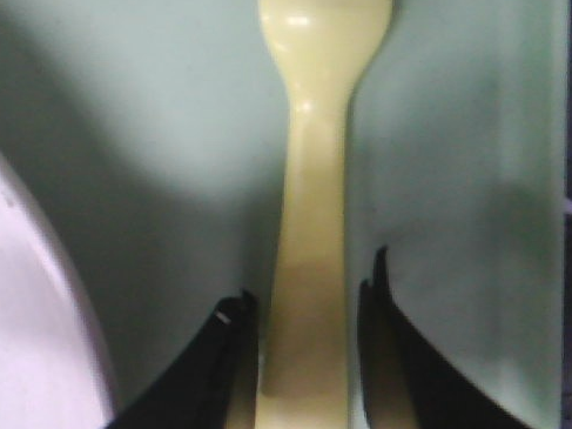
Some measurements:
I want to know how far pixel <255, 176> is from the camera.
Roughly 13 cm.
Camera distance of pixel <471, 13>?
About 12 cm from the camera.
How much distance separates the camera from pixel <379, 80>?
Pixel <379, 80> sits about 12 cm away.
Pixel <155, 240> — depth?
It's roughly 13 cm from the lens.
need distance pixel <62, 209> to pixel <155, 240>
~2 cm
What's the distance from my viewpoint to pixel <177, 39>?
Roughly 12 cm.
